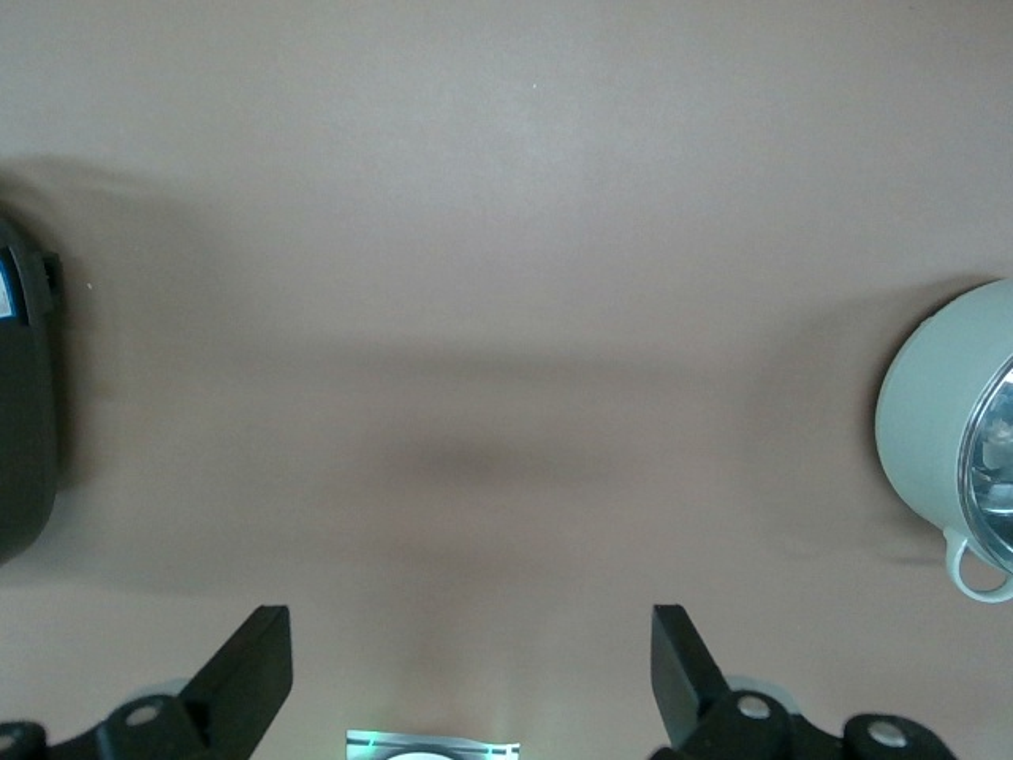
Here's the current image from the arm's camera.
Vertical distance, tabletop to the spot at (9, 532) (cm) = 9.7
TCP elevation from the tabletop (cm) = 41.6
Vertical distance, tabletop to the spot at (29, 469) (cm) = 7.7
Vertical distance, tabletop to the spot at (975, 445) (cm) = 11.8
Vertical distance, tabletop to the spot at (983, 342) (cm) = 9.1
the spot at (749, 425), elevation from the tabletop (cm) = 0.0
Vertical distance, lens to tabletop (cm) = 55.6
